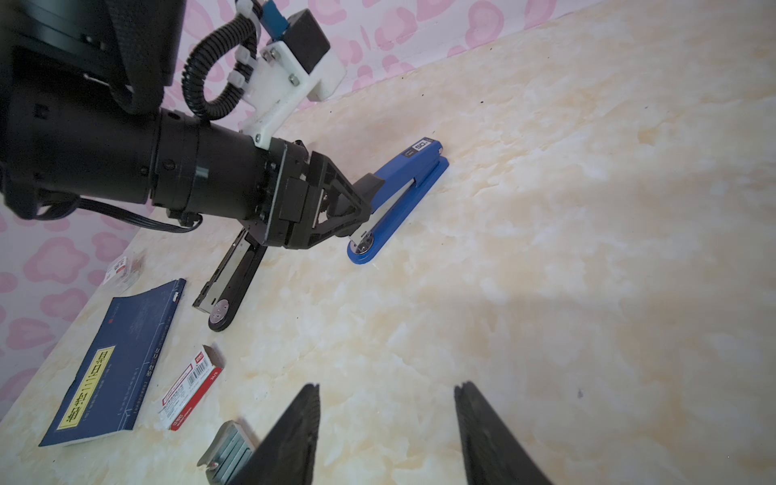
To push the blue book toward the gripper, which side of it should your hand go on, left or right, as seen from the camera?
left
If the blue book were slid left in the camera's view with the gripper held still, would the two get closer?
no
